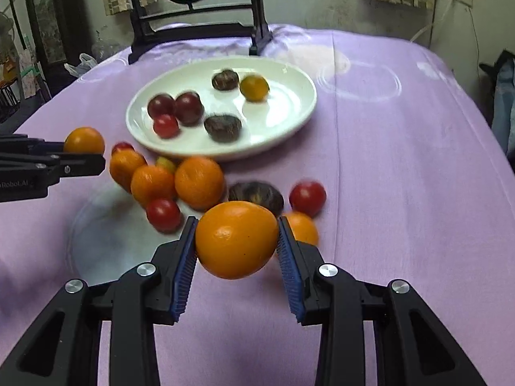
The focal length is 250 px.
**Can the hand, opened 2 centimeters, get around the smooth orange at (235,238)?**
No.

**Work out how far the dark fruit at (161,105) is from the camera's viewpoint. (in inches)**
12.1 inches.

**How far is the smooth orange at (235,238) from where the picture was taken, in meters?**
0.098 meters.

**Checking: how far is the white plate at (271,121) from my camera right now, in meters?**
0.308 meters.

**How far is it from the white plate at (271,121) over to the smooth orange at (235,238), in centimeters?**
22.9 centimeters.

